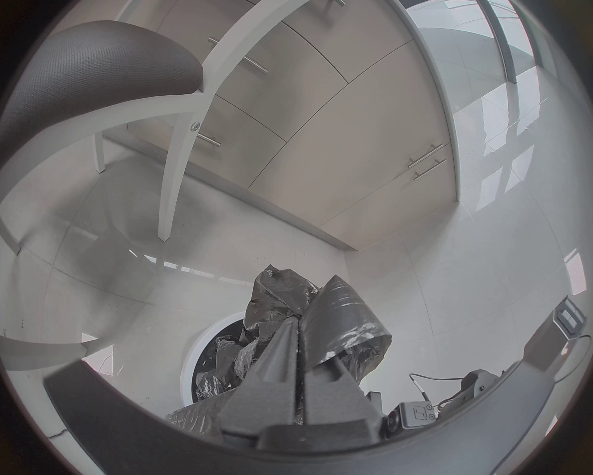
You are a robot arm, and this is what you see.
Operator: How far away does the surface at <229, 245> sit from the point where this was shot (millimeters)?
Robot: 525 mm.
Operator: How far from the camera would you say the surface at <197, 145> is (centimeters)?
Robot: 37.7 cm.
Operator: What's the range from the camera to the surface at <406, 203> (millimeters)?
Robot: 642 mm.
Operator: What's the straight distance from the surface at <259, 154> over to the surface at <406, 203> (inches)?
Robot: 25.9 in.
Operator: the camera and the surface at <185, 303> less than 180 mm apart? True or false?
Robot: False.
